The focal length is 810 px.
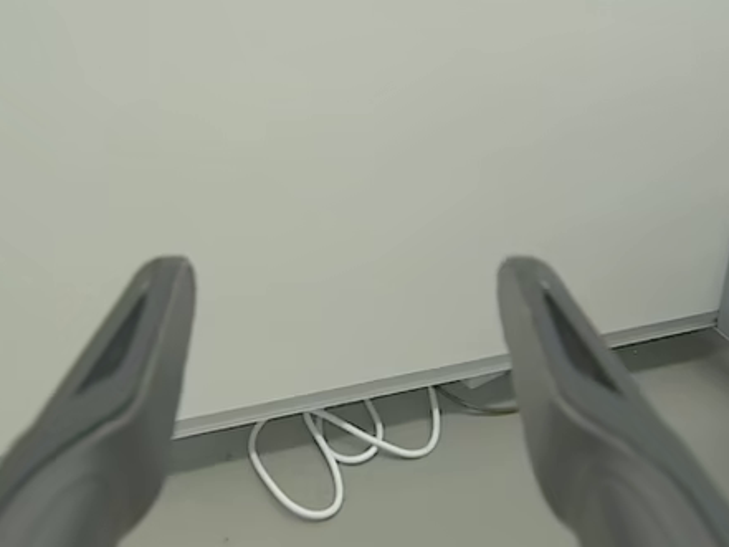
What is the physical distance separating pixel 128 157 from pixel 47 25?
0.371 ft

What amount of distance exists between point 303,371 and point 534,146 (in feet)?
0.98

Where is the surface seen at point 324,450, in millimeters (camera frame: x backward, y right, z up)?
(-828, -41, -177)

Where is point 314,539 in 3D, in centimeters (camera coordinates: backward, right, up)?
(-74.1, -4.5, -23.7)

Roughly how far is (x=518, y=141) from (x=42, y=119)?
39.0cm

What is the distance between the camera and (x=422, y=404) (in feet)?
2.92

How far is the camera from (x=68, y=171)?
2.018 ft

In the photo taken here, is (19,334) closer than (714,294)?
Yes

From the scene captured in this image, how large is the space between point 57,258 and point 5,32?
7.16 inches

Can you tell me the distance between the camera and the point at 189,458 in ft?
2.74

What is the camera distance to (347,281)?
73.3cm

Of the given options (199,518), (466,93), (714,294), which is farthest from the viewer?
(714,294)

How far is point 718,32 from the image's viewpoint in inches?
27.84

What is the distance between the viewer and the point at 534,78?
0.68 metres

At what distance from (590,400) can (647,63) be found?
69.4 cm

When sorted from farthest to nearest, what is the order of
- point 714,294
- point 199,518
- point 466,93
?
point 714,294 > point 199,518 > point 466,93

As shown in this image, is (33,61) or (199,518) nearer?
(33,61)

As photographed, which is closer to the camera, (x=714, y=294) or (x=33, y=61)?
(x=33, y=61)

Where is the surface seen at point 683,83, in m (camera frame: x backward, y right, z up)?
(-0.724, 0.289, 0.173)

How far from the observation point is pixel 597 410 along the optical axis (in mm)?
77

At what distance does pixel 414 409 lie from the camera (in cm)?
88.1

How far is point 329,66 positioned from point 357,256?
0.579 feet

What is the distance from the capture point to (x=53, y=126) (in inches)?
23.44
